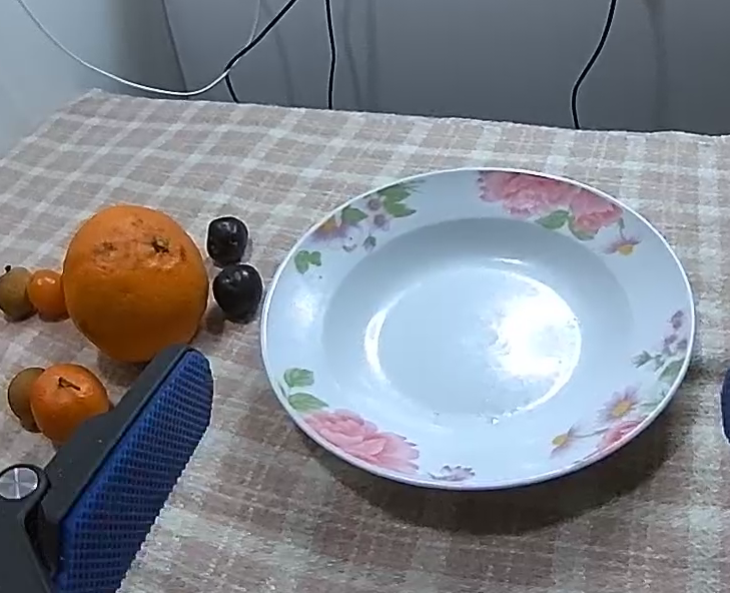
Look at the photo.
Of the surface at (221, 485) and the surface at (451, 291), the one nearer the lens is the surface at (221, 485).
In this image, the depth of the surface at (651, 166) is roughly 34 cm.
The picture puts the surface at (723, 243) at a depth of 29 cm.
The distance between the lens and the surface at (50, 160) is 46 cm.
